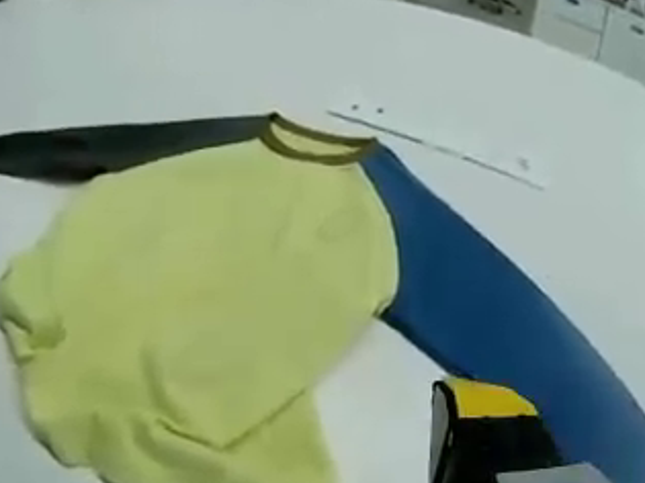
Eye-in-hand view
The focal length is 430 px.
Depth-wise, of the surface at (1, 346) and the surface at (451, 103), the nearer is the surface at (1, 346).
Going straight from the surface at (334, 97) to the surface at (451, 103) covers 17 centimeters.
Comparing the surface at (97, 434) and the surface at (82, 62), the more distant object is the surface at (82, 62).
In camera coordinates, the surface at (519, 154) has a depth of 51 centimeters.
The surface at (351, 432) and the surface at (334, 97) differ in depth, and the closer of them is the surface at (351, 432).
